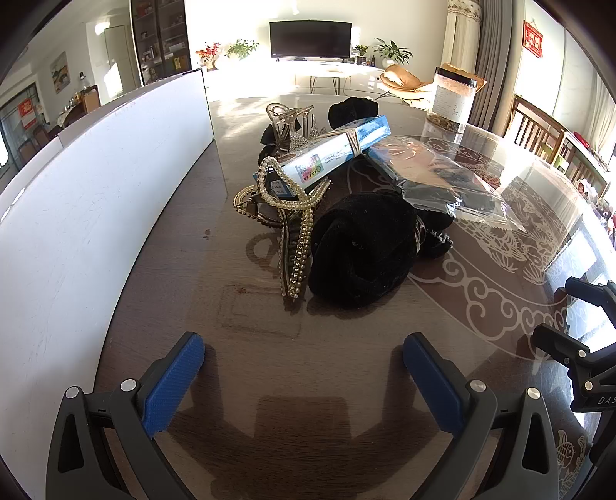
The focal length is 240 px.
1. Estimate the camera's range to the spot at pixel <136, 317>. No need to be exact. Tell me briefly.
Estimated at 125 mm.
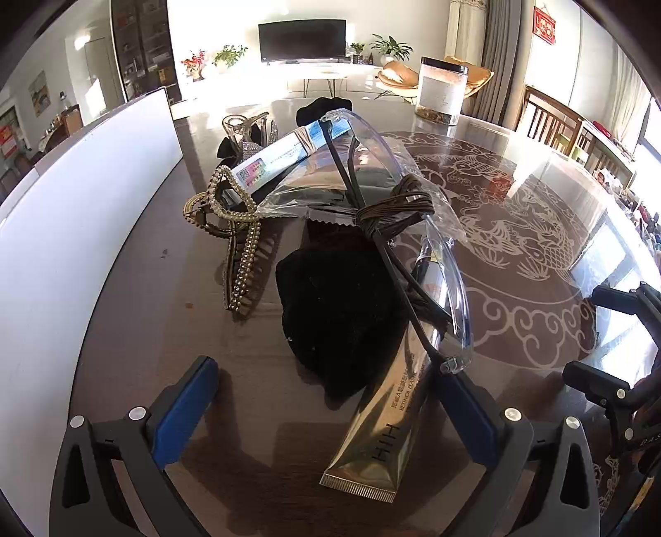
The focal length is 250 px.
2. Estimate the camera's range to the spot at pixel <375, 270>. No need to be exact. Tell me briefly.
Estimated at 93 mm.
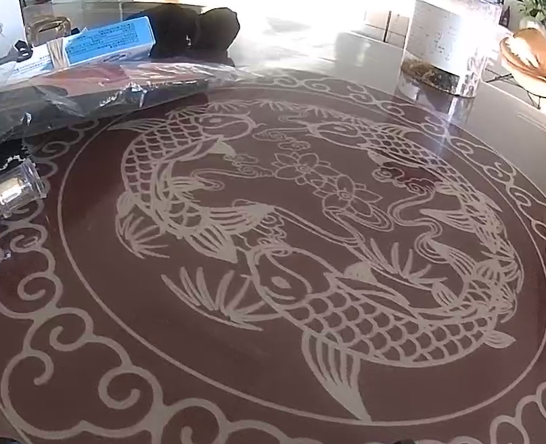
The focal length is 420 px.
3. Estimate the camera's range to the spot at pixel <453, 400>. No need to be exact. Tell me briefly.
Estimated at 130 mm.
